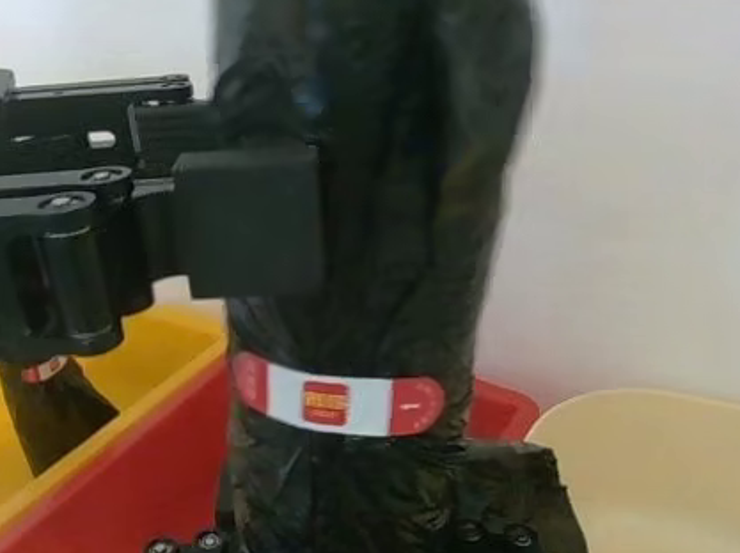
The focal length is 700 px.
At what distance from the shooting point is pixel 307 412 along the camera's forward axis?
10.5 cm

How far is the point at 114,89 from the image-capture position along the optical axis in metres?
0.137

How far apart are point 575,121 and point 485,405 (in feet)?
0.469

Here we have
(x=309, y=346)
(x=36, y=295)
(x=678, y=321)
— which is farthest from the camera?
(x=678, y=321)

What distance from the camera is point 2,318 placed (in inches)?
3.03

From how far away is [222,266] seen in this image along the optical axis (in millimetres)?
94

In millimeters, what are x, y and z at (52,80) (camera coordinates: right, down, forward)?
(-205, -126, 443)

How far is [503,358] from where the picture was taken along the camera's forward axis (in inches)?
15.23

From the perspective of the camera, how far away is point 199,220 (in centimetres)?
9.0

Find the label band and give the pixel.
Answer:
[341, 401]

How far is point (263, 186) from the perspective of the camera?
0.087 metres

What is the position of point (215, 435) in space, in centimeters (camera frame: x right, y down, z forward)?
(-9.0, 9.3, 39.7)

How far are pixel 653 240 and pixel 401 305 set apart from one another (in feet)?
0.833

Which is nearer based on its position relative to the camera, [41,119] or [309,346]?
[309,346]

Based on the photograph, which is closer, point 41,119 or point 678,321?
point 41,119

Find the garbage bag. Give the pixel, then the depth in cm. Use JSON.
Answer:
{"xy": [385, 155], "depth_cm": 8.8}

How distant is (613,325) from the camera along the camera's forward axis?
13.73 inches

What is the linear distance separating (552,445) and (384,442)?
9.84 inches

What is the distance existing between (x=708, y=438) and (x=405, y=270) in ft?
0.952
